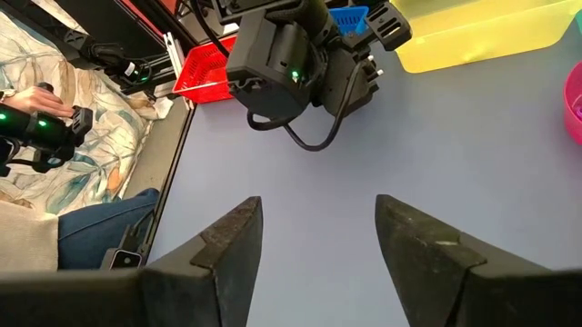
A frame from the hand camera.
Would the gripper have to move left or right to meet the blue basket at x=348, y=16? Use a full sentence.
Compared with the jaws, the blue basket at x=348, y=16 is off to the right.
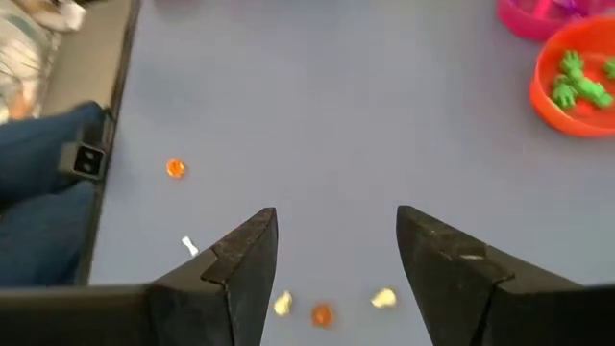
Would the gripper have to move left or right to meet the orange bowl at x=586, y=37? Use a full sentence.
Compared with the jaws, the orange bowl at x=586, y=37 is off to the right.
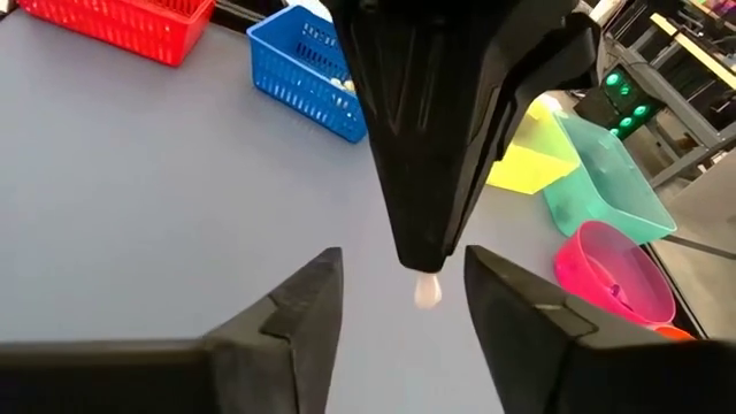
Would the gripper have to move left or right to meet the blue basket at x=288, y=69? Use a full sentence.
Compared with the jaws, the blue basket at x=288, y=69 is off to the left.
